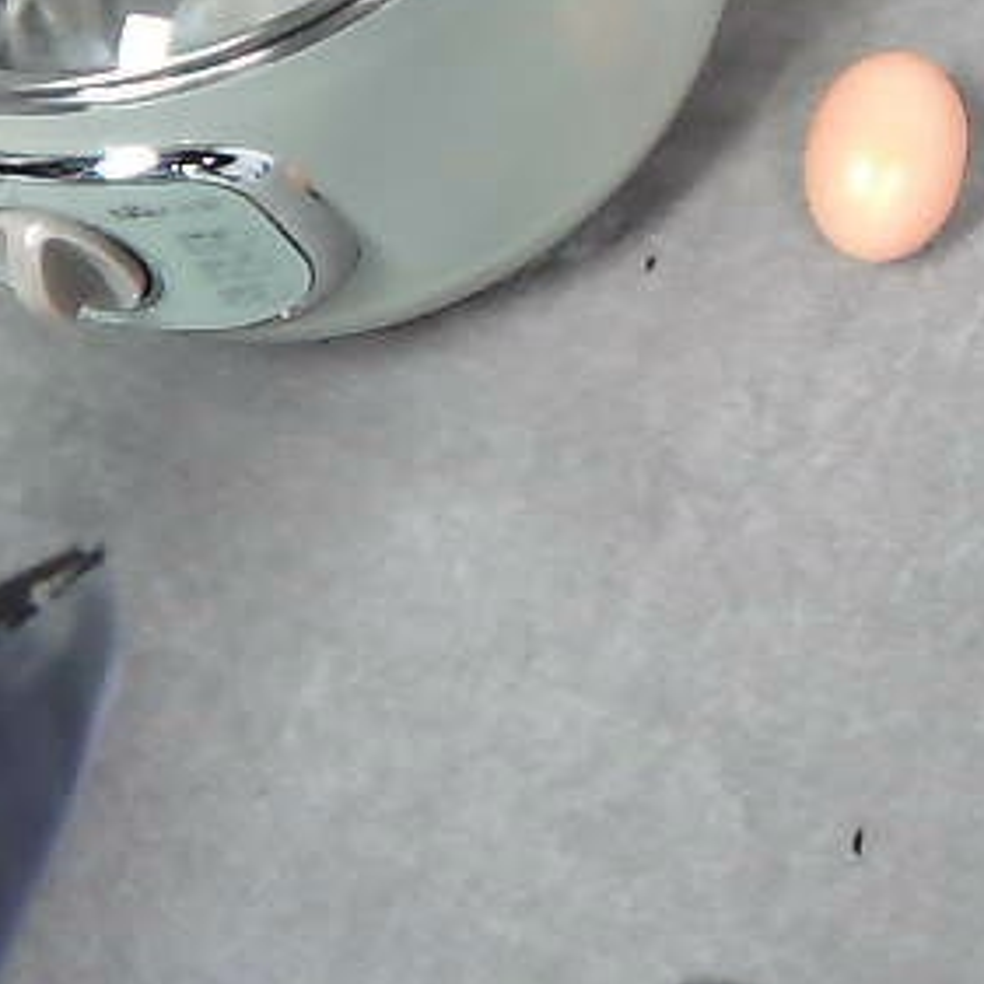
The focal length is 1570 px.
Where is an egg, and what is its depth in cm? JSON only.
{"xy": [891, 155], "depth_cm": 40.4}
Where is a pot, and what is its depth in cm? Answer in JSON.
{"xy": [456, 117], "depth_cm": 36.4}
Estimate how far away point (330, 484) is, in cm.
43.0
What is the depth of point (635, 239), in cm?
44.7
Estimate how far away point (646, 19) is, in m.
0.394
